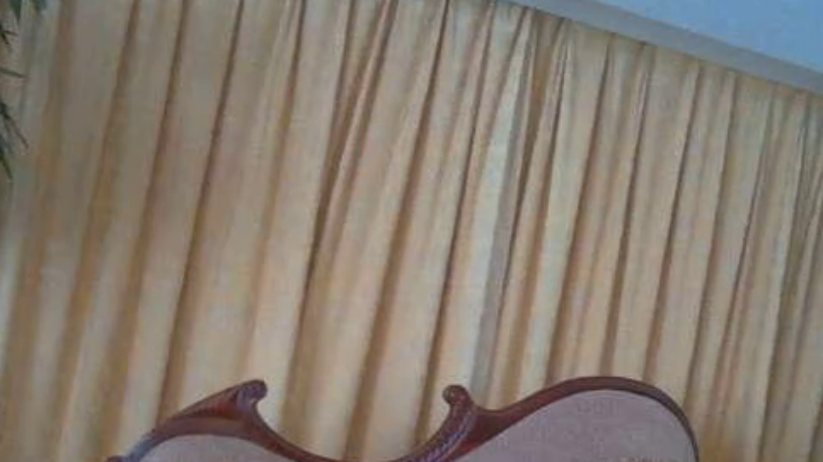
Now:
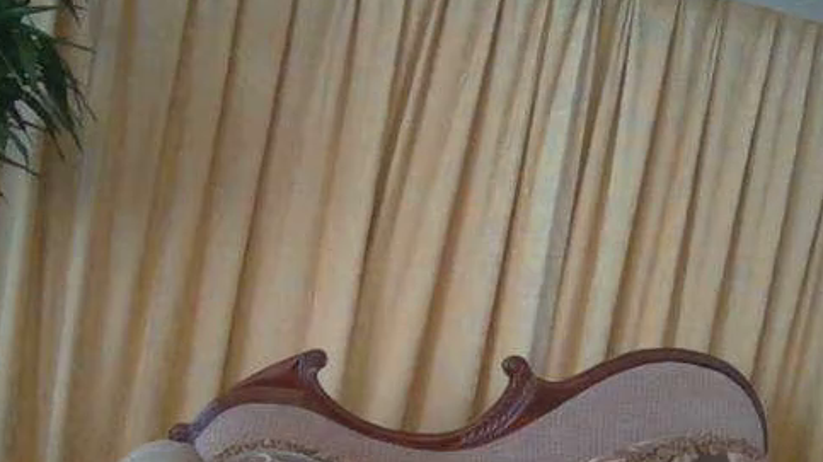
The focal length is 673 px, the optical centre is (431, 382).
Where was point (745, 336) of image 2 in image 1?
[677, 364]
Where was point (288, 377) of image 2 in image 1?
[227, 408]
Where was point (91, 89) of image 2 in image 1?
[21, 114]
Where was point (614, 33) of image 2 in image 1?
[548, 73]
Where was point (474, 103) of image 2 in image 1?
[414, 137]
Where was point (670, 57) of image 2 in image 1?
[601, 97]
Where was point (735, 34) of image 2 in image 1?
[661, 78]
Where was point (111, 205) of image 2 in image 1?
[43, 232]
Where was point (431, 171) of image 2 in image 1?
[372, 202]
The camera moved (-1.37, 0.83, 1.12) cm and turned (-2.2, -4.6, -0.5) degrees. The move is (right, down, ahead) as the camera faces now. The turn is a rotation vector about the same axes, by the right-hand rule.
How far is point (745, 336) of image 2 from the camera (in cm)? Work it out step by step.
Match in image 1: (677, 364)
Lens distortion: small
With the camera's turn undone = (677, 364) rotated by (2.2, 4.6, 0.5) degrees = (741, 340)
Shift in x = 741 - 745 = -4 px, too small to triangulate
Depth ≈ 252.5 cm
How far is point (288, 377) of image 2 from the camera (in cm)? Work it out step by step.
Match in image 1: (227, 408)
Lens distortion: small
With the camera's turn undone = (227, 408) rotated by (2.2, 4.6, 0.5) degrees = (285, 380)
Shift in x = 285 - 288 = -3 px, too small to triangulate
Depth ≈ 179.8 cm
